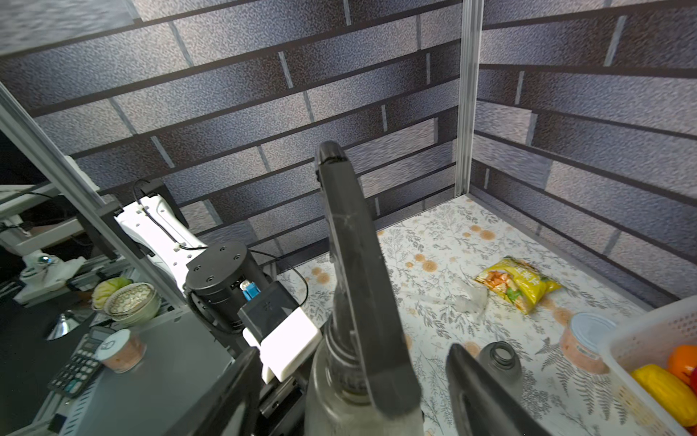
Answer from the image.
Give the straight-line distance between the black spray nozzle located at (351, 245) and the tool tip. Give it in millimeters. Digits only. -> 47
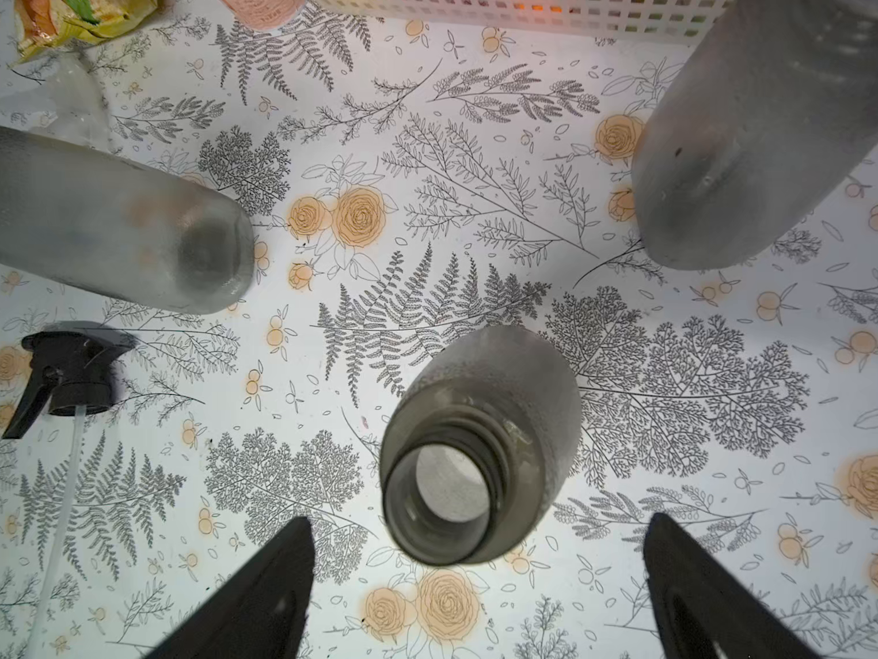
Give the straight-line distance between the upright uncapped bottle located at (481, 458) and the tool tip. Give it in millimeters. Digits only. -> 24
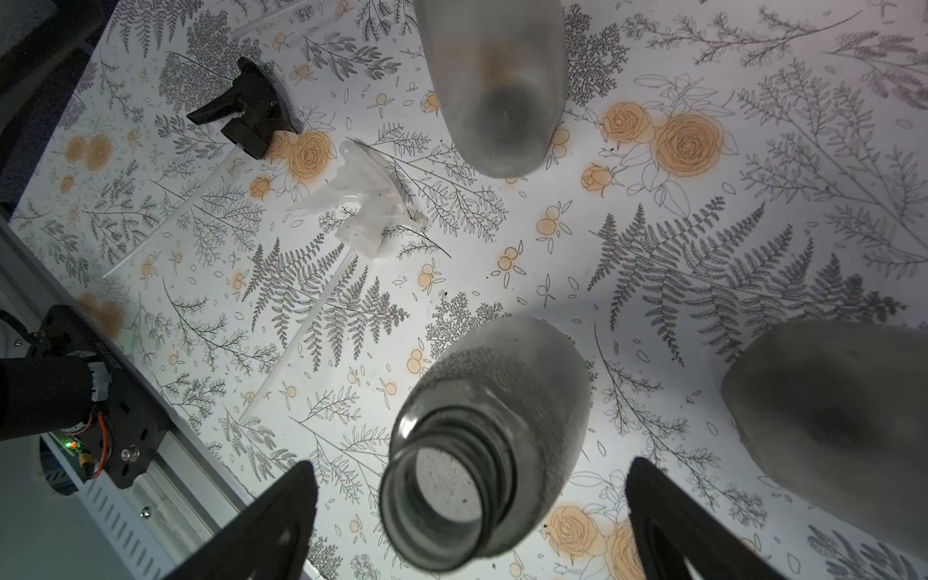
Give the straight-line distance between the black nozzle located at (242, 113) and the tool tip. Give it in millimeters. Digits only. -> 360
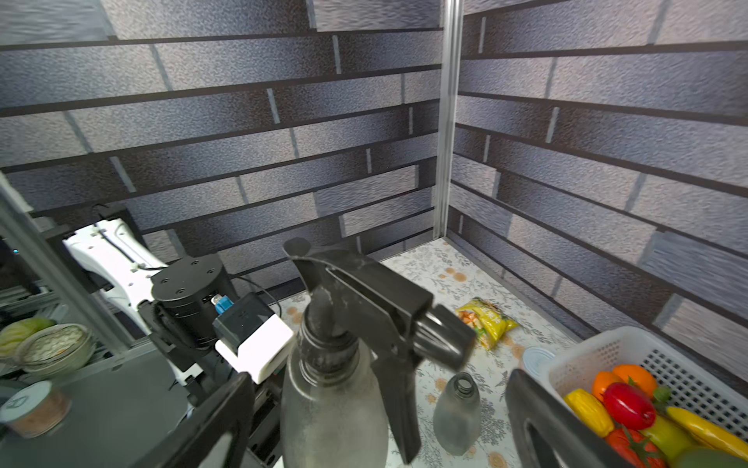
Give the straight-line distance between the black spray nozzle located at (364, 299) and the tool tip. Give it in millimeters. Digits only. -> 29
